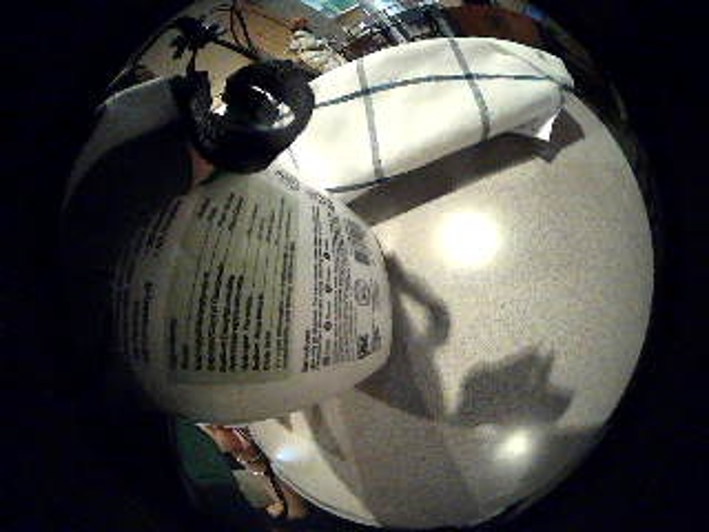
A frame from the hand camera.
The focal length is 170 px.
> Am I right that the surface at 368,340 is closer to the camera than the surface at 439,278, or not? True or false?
true
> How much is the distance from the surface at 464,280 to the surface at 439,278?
12 millimeters
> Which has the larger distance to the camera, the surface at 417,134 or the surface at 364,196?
the surface at 364,196
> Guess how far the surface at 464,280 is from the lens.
69 millimeters
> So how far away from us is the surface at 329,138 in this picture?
82 millimeters
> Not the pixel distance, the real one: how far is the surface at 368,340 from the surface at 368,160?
83 millimeters
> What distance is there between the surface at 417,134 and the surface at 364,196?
69 millimeters
